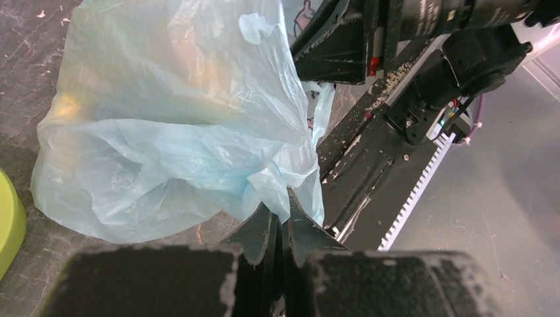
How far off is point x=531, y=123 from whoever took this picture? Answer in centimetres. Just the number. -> 54.2
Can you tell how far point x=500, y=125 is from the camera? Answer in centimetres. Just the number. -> 51.5
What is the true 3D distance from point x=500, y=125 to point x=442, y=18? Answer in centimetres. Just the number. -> 40.2
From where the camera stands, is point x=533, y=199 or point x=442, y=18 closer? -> point x=442, y=18
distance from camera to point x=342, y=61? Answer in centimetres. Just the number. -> 25.6
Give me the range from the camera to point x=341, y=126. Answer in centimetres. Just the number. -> 41.9
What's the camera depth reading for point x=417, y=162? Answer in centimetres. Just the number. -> 43.3
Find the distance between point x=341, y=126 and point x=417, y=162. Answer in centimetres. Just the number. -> 13.0
